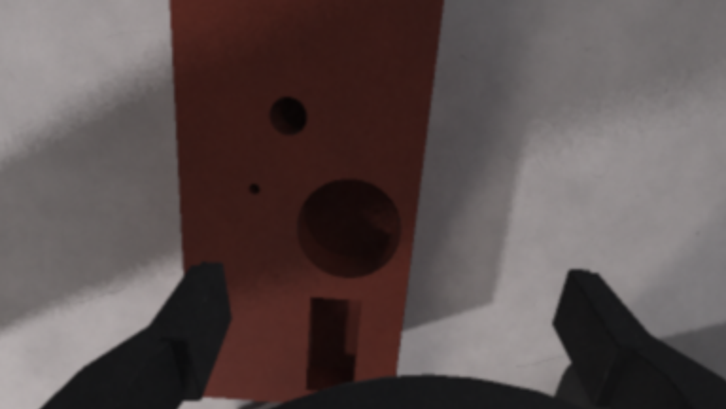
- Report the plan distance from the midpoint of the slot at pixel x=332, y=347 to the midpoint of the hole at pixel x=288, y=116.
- about 4.3 inches
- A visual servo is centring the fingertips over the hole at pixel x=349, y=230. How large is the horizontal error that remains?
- about 0.7 inches
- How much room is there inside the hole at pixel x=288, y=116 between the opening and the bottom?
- about 1.2 inches
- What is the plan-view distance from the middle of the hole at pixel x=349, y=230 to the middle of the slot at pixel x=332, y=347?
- about 2.4 inches
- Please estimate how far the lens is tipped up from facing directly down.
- about 15 deg
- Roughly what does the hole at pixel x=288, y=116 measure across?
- about 0.6 inches
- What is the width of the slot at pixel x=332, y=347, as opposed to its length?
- about 1.0 inches
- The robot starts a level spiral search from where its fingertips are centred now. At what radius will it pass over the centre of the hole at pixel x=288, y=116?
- about 2.4 inches
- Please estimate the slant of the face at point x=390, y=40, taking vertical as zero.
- about 90 deg
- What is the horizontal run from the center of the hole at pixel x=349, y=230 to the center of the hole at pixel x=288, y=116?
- about 2.2 inches
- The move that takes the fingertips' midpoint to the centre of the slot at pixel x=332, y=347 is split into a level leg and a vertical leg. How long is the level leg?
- about 2.7 inches
